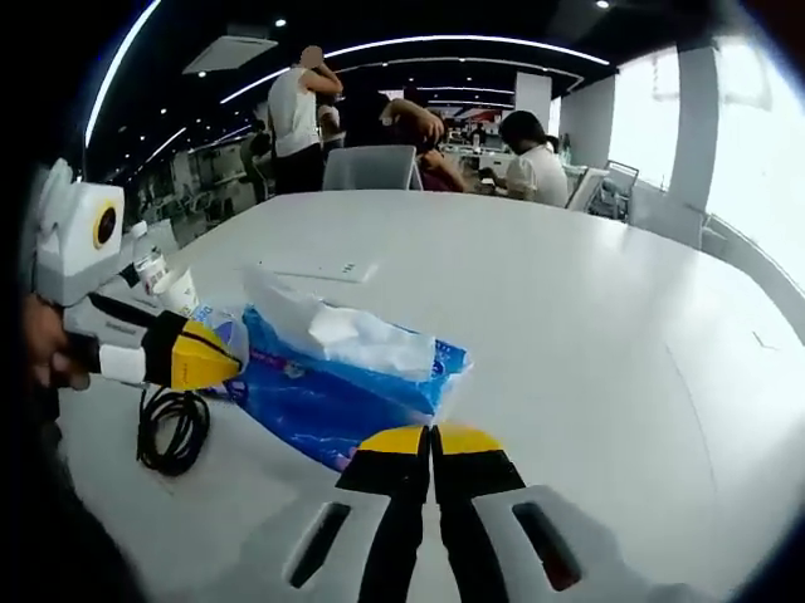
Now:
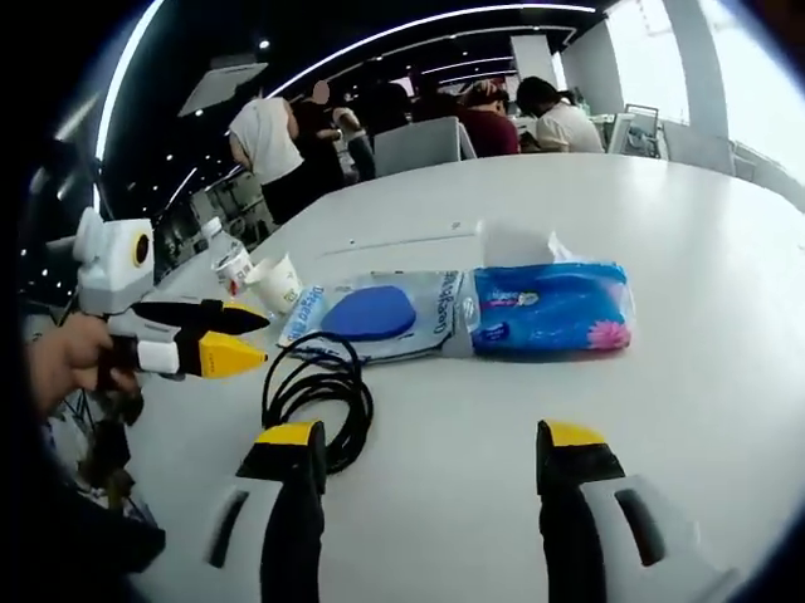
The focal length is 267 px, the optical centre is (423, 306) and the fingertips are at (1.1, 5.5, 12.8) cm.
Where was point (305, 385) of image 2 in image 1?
[168, 398]
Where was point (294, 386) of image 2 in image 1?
[162, 397]
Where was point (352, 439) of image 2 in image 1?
[187, 453]
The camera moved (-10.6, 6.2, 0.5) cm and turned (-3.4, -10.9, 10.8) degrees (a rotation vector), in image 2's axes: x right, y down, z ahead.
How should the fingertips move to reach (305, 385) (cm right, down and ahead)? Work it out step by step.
Same point in image 1: (168, 398)
Lens distortion: too large to triangulate
Depth ~ 23.3 cm
Right of the camera ~ -11.5 cm
Down from the camera ~ 7.6 cm
From the fingertips = (right, down, depth) - fingertips = (-11.5, 7.6, 23.3) - (1.1, 5.5, 12.8) = (-12.6, 2.1, 10.5) cm
Between the fingers? no
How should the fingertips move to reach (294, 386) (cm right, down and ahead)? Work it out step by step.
Same point in image 1: (162, 397)
Lens distortion: too large to triangulate
Depth ~ 23.2 cm
Right of the camera ~ -12.7 cm
Down from the camera ~ 7.9 cm
From the fingertips = (right, down, depth) - fingertips = (-12.7, 7.9, 23.2) - (1.1, 5.5, 12.8) = (-13.8, 2.4, 10.4) cm
Between the fingers? no
